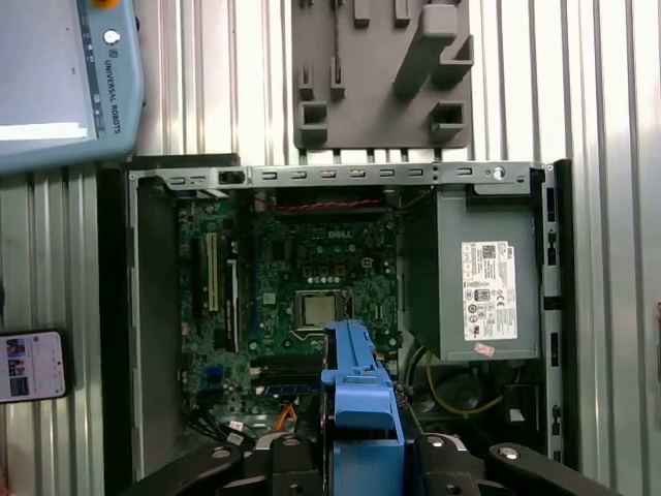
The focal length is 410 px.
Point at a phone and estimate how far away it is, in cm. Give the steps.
Position in the image: (31, 365)
Edge pixels: (30, 330), (36, 400)
Apparent size = sqrt((36 - 30)**2 + (400 - 330)**2) = 70 px
Physical size ~ 7.9 cm
Depth = focal length * physical size / apparent size = 410 * 7.9 / 70 = 46.3 cm
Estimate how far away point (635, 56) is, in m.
0.487
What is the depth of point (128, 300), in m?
0.306
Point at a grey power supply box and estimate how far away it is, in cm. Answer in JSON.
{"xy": [486, 289], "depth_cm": 32.2}
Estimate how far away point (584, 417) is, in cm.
48.4
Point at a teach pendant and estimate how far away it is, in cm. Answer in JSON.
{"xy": [62, 83], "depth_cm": 44.0}
